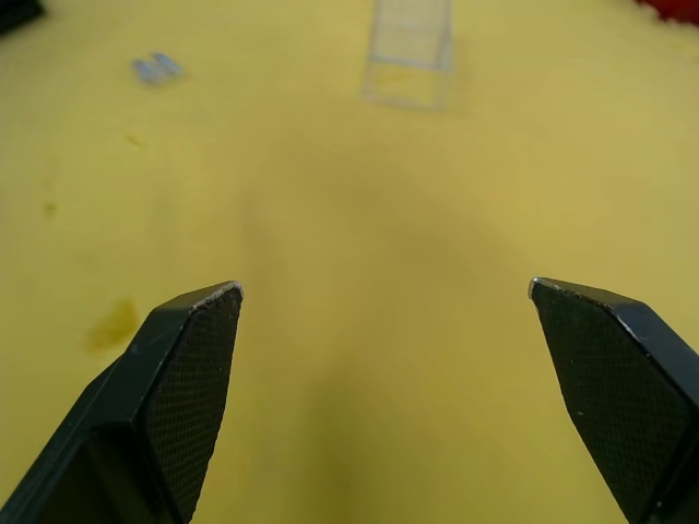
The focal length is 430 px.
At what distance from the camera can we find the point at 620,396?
68 mm

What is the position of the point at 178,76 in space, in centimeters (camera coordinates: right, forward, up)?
(-7.9, 19.4, 8.3)

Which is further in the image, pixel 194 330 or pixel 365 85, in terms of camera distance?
pixel 365 85

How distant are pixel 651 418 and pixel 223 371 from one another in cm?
7.5

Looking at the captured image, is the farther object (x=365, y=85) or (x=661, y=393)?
(x=365, y=85)

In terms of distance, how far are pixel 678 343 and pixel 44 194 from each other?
0.615 ft

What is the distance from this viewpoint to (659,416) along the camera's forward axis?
0.061 metres

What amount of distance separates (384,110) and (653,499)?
17.2 centimetres

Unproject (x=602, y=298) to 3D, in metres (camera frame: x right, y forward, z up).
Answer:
(0.047, 0.080, -0.008)

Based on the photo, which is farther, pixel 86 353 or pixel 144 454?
pixel 86 353

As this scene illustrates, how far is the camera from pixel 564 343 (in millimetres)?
89

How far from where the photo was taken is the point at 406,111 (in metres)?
0.198

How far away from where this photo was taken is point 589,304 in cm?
7.9

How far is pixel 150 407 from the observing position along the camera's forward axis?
58 millimetres

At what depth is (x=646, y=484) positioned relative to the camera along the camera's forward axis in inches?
2.48

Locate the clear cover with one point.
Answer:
(410, 49)

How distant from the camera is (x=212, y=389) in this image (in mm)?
81
